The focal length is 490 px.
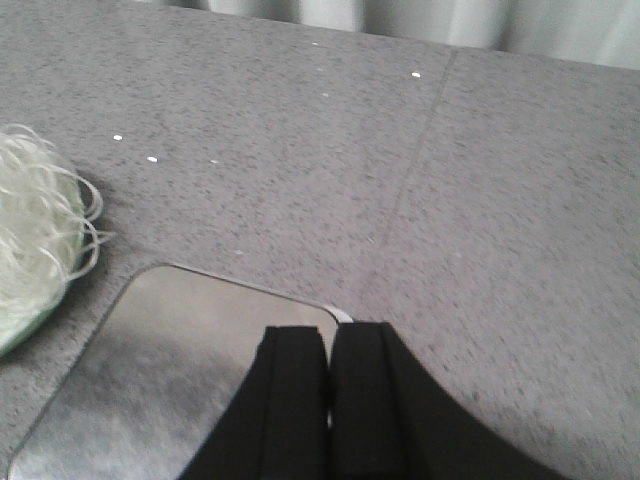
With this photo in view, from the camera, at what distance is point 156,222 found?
373 millimetres

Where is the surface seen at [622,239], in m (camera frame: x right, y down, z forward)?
(0.205, 0.007, 0.333)

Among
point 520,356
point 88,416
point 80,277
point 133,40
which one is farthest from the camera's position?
point 133,40

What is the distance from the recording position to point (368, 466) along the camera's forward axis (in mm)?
72

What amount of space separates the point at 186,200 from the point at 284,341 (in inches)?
11.84

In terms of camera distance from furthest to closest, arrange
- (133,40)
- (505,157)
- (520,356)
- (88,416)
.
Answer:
(133,40) → (505,157) → (520,356) → (88,416)

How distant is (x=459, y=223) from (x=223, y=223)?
0.172m

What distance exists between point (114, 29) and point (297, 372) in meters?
0.548

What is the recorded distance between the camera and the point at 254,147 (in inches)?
16.24

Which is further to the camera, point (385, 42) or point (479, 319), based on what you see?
point (385, 42)

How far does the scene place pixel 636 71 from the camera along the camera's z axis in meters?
0.429

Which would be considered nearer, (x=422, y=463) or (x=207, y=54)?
(x=422, y=463)

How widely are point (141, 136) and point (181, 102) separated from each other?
0.051m

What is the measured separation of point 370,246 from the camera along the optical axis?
1.132 ft

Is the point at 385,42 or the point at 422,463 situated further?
the point at 385,42

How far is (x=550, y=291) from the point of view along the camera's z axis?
1.032ft

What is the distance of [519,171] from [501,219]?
5.0cm

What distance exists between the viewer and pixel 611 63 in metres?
0.435

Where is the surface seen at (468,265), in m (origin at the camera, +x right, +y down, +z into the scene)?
(0.101, 0.025, 0.330)

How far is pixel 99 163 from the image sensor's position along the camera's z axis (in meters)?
0.415

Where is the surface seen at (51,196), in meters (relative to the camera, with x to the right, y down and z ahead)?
(-0.171, -0.021, 0.320)

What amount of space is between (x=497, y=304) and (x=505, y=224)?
0.212ft

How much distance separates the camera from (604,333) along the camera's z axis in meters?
0.296
